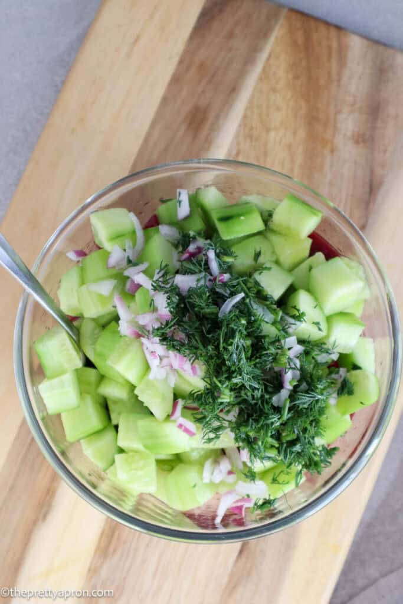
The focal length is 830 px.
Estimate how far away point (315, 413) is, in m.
0.39
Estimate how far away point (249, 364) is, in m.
0.38
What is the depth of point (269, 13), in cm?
47.1
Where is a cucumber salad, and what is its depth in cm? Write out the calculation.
Location: (210, 350)
Edge pixels: (48, 413), (365, 280)
Size in the image = √((365 − 48)² + (413 − 280)²) = 344 px
Physical size ≈ 16.5 cm
Depth = focal length × physical size / size in the image = 830 × 16.5 / 344 = 39.8 cm
